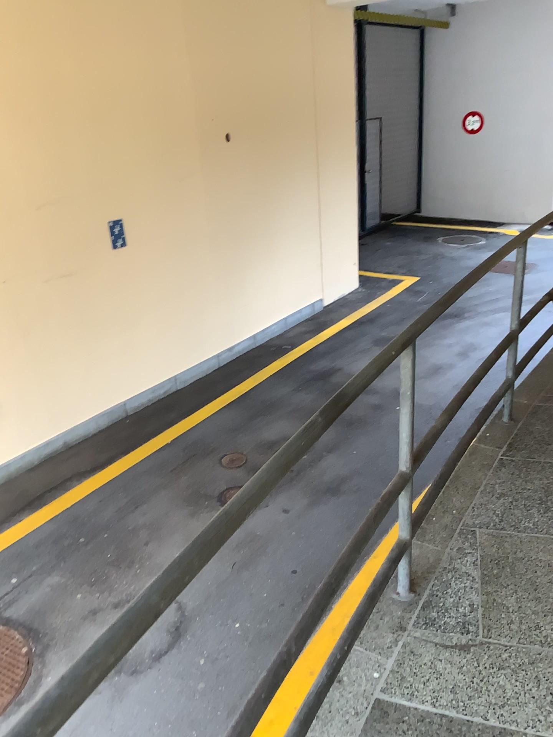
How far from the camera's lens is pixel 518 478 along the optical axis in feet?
8.50

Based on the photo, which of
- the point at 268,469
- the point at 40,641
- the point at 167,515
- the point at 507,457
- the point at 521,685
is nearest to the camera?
the point at 268,469

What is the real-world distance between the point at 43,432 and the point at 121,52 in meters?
3.00

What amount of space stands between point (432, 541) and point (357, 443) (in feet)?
7.69

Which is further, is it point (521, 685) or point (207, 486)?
point (207, 486)

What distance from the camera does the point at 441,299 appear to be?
195 cm

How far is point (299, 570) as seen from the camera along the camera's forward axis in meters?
3.47

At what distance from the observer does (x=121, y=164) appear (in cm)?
490

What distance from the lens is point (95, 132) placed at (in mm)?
4676

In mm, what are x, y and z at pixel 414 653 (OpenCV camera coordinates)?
(416, 875, 1828)

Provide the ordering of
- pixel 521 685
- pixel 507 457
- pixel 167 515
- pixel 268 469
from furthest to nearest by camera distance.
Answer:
pixel 167 515 → pixel 507 457 → pixel 521 685 → pixel 268 469

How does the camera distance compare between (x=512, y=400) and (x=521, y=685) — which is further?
(x=512, y=400)

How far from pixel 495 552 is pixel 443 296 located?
0.96m

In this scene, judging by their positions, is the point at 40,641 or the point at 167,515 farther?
the point at 167,515

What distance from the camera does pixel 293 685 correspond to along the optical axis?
5.09 ft

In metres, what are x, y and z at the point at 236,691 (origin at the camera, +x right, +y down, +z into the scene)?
(-0.18, 1.51, 2.80)

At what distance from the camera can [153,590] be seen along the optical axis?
0.80m

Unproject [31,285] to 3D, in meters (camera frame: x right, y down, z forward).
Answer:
(-1.78, -0.55, 4.49)

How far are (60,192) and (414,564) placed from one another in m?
3.71

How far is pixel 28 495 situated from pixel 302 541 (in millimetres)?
2061

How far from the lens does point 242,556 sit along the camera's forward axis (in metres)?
3.63

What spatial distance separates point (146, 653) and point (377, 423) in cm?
259

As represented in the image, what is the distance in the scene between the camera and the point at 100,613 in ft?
10.9
